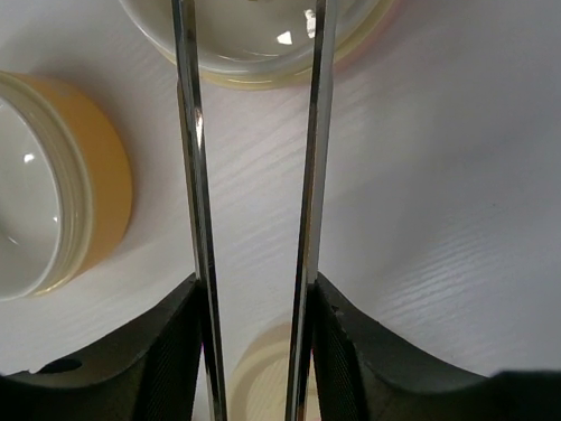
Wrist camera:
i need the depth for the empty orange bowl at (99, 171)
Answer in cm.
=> 20.8
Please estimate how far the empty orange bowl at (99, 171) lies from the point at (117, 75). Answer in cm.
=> 5.5
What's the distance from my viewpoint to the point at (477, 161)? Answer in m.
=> 0.189
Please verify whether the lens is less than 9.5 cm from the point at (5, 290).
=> no
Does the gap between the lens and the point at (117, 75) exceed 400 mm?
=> no
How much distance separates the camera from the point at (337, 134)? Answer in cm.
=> 20.3
